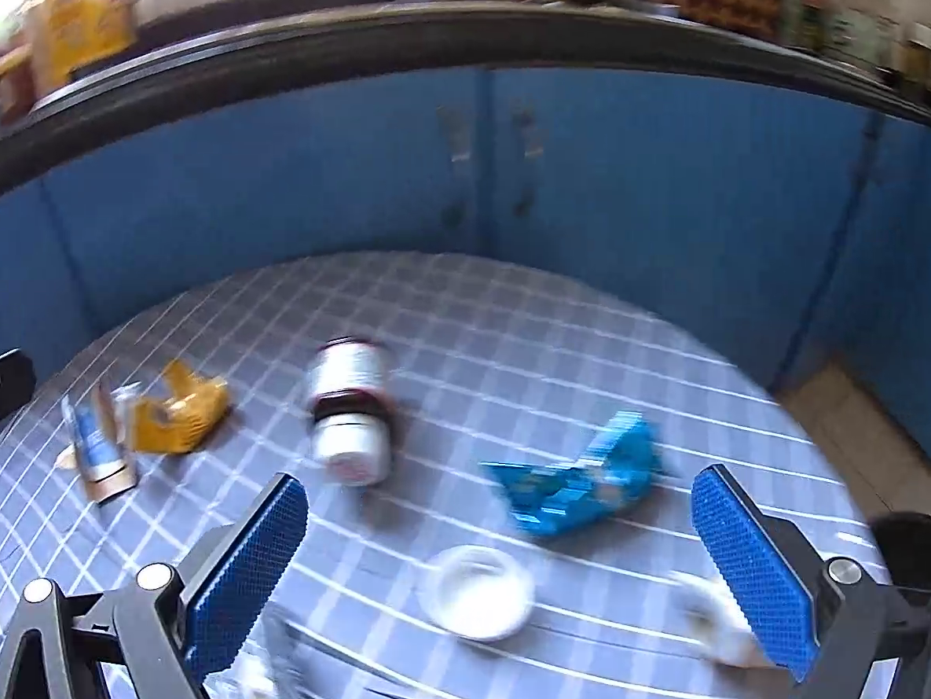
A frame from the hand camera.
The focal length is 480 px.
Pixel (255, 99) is 13.8 cm above the work surface.
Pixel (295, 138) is 10.0 cm above the work surface.
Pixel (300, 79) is 14.5 cm above the work surface.
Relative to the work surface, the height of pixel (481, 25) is 17.2 cm.
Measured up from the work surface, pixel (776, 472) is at 0.0 cm.
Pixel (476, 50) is 15.2 cm above the work surface.
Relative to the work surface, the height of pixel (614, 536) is 0.0 cm.
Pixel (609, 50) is 15.2 cm above the work surface.
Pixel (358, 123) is 10.2 cm above the work surface.
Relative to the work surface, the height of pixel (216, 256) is 1.9 cm.
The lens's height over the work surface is 20.3 cm.
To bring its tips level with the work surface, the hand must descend 9.0 cm.
